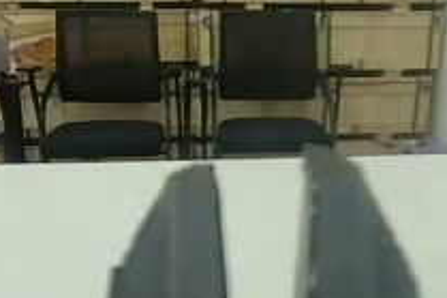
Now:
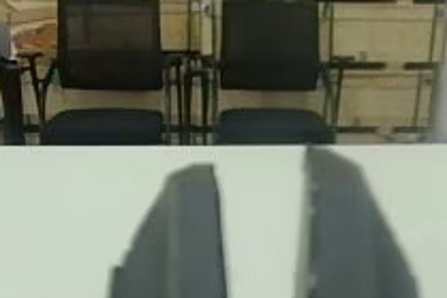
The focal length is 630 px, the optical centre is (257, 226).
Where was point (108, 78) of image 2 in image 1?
[106, 90]
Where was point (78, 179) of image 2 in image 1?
[81, 196]
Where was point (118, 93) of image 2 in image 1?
[117, 105]
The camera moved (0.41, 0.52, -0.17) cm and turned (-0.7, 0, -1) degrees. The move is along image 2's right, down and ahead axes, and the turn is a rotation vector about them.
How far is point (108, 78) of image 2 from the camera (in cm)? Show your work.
Match in image 1: (106, 90)
Lens distortion: small
Without the rotation = (106, 90) rotated by (0.7, 0, 1) degrees = (108, 79)
Disparity in y = 79 - 78 = 1 px, too small to triangulate
Depth by eye: about 272.3 cm
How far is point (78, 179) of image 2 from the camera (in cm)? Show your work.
Match in image 1: (81, 196)
Lens distortion: small
Without the rotation = (81, 196) rotated by (0.7, 0, 1) degrees = (81, 185)
Disparity in y = 185 - 179 = 6 px, too small to triangulate
Depth by eye: about 55.7 cm
